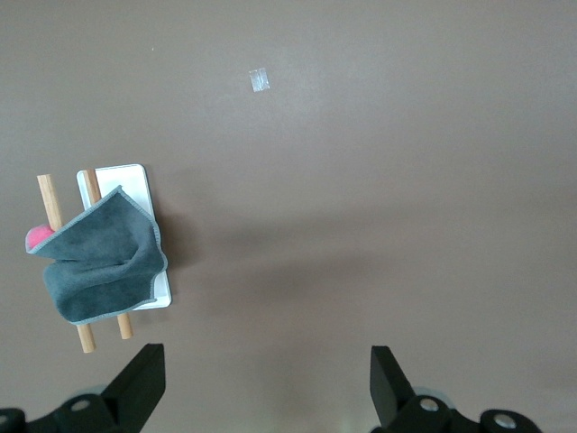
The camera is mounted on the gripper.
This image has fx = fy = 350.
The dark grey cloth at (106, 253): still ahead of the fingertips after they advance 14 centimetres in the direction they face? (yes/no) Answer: yes
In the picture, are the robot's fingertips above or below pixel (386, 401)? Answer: above
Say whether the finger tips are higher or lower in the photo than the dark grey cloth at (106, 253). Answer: lower
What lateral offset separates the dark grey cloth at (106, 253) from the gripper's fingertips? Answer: left by 220 millimetres
